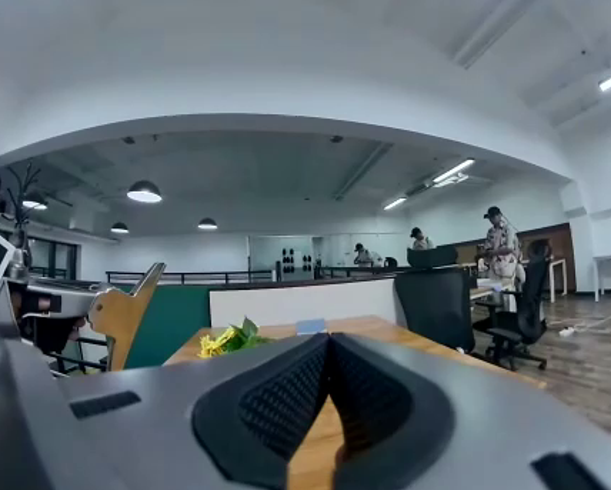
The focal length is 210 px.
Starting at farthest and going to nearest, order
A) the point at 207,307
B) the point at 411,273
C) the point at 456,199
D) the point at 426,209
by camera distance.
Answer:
the point at 426,209 → the point at 456,199 → the point at 411,273 → the point at 207,307

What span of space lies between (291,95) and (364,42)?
113.7cm

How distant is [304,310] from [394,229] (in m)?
5.288

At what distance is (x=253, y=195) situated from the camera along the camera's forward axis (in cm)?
562.3

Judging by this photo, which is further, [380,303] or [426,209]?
[426,209]

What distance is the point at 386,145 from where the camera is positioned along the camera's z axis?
3.733 metres

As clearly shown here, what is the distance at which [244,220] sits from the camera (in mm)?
5526

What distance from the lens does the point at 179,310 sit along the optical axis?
1.134m

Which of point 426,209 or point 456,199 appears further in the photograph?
point 426,209

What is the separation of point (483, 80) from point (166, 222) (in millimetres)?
7064

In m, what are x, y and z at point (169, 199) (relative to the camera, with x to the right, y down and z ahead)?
(-3.681, -1.167, 5.293)

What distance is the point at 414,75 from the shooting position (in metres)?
1.619

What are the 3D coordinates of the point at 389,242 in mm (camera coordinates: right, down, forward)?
(2330, -63, 5739)

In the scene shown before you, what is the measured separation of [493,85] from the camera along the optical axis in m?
1.801

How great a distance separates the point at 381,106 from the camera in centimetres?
150.8

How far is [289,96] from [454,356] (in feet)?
5.967

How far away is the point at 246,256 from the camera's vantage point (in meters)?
5.463

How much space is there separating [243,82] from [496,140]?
2590mm

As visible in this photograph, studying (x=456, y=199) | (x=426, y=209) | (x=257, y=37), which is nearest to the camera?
(x=257, y=37)

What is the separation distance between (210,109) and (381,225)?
17.480ft

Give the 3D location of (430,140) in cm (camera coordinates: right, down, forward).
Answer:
(111.3, -93.5, 161.1)

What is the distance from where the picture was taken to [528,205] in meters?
3.027

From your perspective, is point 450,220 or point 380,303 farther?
point 450,220
